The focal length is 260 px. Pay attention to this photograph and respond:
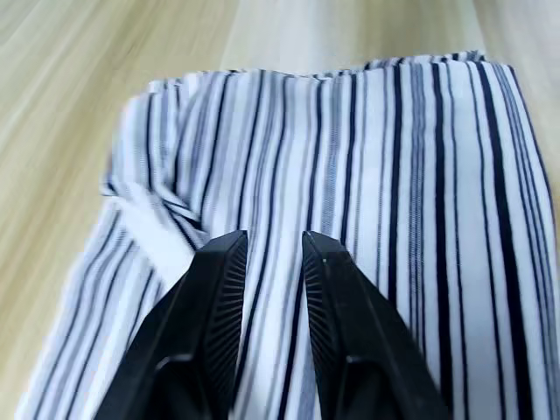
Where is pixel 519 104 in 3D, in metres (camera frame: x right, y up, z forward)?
(0.128, 0.064, 0.141)

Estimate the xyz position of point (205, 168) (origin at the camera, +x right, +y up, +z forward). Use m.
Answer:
(-0.048, 0.035, 0.165)

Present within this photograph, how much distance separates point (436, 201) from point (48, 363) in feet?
0.722

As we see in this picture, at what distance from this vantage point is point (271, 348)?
0.122 metres

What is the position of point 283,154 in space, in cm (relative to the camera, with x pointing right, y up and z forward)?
(0.1, 4.2, 16.1)

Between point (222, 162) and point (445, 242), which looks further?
point (222, 162)

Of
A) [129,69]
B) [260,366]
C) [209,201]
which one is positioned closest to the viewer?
[260,366]

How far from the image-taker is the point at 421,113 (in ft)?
0.503

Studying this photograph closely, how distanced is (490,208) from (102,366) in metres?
0.206

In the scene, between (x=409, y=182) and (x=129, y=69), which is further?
(x=129, y=69)

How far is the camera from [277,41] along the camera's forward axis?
19.8 cm

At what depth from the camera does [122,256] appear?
0.154m

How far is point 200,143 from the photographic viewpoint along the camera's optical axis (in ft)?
0.566

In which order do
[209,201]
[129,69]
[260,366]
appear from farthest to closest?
[129,69], [209,201], [260,366]

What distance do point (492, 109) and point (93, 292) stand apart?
0.799 feet

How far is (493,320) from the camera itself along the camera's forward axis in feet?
0.363

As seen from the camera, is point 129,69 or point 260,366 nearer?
point 260,366

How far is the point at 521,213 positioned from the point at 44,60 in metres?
0.431

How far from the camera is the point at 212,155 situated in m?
0.168

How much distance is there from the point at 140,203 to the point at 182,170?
3.3cm

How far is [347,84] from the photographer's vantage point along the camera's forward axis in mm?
171

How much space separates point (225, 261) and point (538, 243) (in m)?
0.136

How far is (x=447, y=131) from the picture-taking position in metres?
0.146
